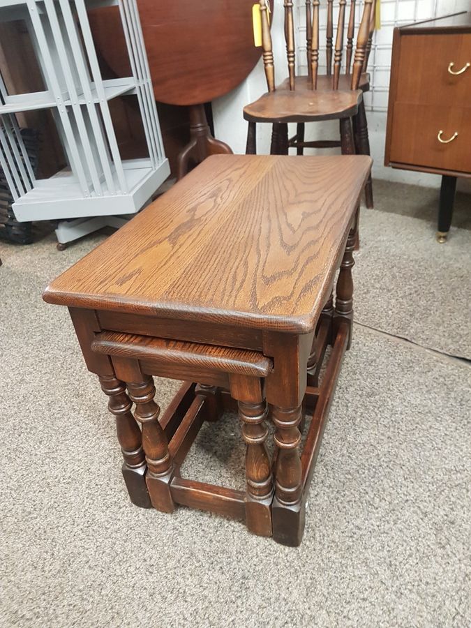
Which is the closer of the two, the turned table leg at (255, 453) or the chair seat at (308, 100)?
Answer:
the turned table leg
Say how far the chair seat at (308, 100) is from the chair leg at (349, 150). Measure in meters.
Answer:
about 0.182 m
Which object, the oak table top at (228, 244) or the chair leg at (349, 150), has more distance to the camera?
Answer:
the chair leg
